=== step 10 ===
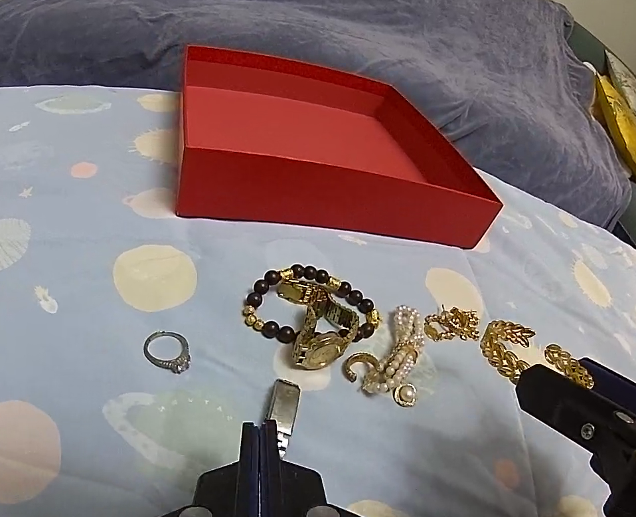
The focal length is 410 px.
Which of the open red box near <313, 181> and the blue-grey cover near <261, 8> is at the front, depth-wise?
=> The open red box.
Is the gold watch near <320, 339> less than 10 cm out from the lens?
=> No.
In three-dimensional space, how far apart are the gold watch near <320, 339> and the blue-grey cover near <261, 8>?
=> 94.3 cm.
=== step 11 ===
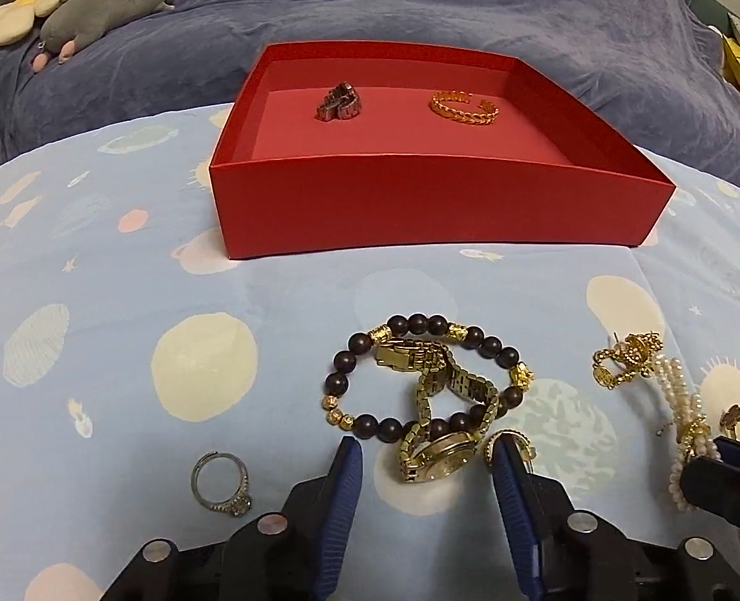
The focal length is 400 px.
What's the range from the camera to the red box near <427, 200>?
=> 16.9 cm.
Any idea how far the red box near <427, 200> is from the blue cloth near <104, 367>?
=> 15.4 cm.
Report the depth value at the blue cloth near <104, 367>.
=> 13.8 cm.
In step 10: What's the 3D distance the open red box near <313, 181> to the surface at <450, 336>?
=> 12.6 cm.
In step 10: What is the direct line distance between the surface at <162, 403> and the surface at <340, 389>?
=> 8.4 cm.
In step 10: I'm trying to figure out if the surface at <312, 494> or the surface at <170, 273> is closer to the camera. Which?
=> The surface at <312, 494>.
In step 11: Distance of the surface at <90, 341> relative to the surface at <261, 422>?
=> 9.3 cm.
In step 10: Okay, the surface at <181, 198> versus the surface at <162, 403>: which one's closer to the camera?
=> The surface at <162, 403>.
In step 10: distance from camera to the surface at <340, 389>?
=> 19.0 cm.
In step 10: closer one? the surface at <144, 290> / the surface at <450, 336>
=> The surface at <144, 290>.
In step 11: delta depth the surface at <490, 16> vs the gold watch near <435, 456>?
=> 64.2 cm.
